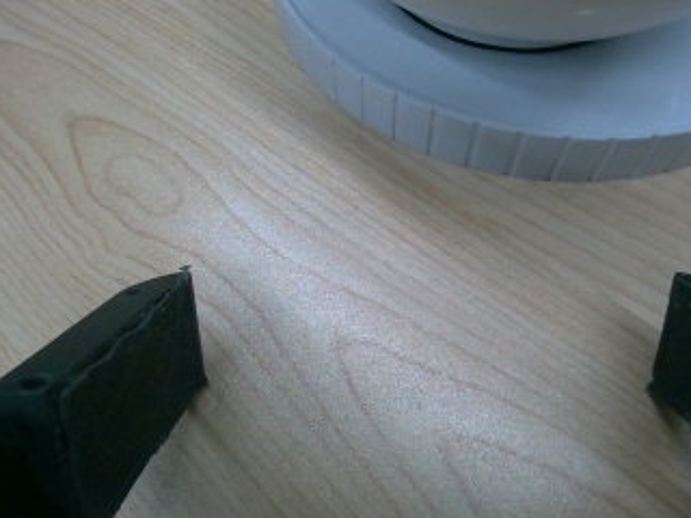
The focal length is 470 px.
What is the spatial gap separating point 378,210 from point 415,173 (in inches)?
0.56

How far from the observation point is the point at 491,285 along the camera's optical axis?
0.334 feet

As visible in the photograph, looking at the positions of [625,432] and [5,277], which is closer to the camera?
[625,432]

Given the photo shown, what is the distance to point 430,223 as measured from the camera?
11.0 centimetres

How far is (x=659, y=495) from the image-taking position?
3.19 inches

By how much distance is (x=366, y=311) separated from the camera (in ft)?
0.334

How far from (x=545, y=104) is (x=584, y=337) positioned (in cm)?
5.4

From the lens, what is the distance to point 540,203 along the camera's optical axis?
11.0 centimetres

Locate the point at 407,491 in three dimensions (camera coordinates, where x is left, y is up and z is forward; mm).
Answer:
(-11, -43, 85)

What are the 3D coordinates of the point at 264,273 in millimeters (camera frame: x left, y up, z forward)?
(18, -3, 108)

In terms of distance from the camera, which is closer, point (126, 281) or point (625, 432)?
point (625, 432)

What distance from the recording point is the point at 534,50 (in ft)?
0.379

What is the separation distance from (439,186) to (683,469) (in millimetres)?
77

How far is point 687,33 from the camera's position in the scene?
114 millimetres

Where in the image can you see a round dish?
(577,119)

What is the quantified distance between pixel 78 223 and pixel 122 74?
5.0 centimetres

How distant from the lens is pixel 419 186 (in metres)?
0.115
